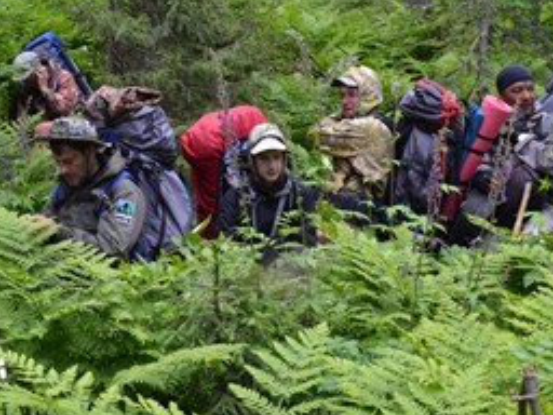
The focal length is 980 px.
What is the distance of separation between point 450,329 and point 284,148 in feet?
8.38

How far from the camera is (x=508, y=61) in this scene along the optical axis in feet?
37.4

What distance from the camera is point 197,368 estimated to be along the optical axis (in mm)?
4400

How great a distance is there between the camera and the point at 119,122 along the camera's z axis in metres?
7.16

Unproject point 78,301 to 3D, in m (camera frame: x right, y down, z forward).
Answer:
(-0.88, 0.42, 4.37)

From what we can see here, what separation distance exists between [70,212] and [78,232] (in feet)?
1.20

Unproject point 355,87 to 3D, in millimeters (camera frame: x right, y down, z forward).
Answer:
(641, -977, 8024)

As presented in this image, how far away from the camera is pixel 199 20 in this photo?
1032cm

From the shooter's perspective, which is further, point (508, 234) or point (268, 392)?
point (508, 234)

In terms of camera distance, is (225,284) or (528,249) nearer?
(225,284)

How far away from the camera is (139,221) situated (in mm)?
6294

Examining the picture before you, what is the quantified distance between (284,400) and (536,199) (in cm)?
387

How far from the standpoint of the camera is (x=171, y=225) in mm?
6684

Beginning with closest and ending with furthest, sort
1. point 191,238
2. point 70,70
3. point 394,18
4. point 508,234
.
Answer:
point 191,238, point 508,234, point 70,70, point 394,18

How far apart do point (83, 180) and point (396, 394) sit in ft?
10.4

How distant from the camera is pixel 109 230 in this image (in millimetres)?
6151

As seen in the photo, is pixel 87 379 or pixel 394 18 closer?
pixel 87 379

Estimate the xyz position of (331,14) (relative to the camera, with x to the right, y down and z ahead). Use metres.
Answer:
(0.83, -2.91, 14.81)

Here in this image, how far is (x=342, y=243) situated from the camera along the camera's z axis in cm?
542

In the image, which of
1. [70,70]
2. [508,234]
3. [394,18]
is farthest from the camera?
[394,18]

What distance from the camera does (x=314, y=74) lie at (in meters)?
12.7

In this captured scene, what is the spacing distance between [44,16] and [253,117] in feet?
19.2

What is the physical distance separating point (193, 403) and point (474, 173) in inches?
157
